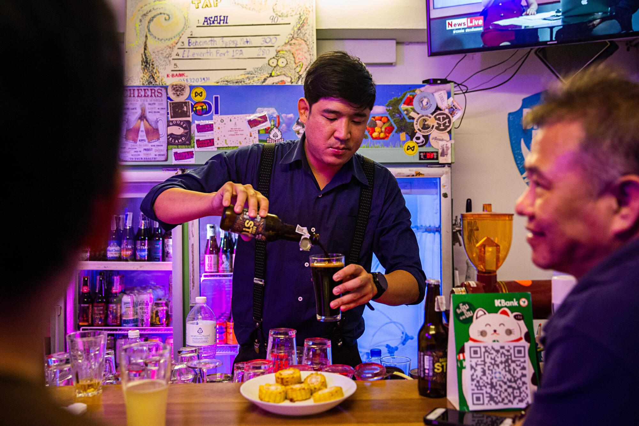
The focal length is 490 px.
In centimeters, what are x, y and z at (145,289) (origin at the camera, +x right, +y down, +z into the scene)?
(-131, 57, 373)

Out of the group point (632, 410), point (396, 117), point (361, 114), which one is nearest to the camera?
point (632, 410)

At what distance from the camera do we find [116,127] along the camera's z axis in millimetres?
480

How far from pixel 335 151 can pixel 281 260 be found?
1.76ft

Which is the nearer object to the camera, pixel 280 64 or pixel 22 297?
pixel 22 297

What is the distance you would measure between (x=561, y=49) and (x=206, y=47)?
9.05ft

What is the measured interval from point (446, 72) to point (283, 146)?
85.6 inches

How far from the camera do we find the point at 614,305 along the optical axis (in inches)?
28.3

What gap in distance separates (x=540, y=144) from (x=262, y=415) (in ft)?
3.09

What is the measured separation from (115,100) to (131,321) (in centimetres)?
329

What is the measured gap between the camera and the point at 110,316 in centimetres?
351

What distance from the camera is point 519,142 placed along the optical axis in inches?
155

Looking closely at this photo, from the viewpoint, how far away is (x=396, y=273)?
2.06 m

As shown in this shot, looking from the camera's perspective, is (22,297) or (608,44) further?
(608,44)

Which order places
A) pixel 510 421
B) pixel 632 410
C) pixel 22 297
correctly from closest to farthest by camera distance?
pixel 22 297, pixel 632 410, pixel 510 421

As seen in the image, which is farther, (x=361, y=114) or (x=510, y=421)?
(x=361, y=114)

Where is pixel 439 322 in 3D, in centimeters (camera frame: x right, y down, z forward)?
(35, 32, 143)

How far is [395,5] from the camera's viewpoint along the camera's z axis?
12.2 feet

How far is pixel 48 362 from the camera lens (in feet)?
5.16

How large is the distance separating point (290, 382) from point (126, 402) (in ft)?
1.36

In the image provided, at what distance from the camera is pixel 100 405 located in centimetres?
138

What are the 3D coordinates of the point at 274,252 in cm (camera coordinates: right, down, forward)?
(-20, 17, 218)

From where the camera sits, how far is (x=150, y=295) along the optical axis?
3500mm
